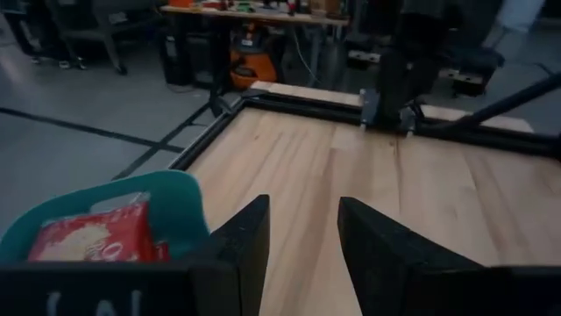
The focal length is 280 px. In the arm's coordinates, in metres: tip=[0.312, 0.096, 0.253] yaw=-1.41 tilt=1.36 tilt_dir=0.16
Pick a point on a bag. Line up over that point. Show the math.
Bag: pixel (92, 237)
Going straight down, the gripper lands: below the image
Error right in the image ≈ -0.184 m
Error up in the image ≈ 0.099 m
Image right, in the arm's axes = (cos(yaw), sin(yaw)) = (cos(-1.41), sin(-1.41)) = (0.160, -0.987)
Image up, in the arm's axes = (-sin(yaw), cos(yaw)) = (0.987, 0.160)
Move = error right × image right + error up × image up = -0.184 × (0.160, -0.987) + 0.099 × (0.987, 0.160) = (0.068, 0.197) m
Goal = tip + move = (0.312, 0.096) + (0.068, 0.197) = (0.380, 0.293) m
Distance to move = √(0.068² + 0.197²) = 0.208 m
Lined up before moving (within 0.02 m)? 0.208 ≥ 0.02, so no
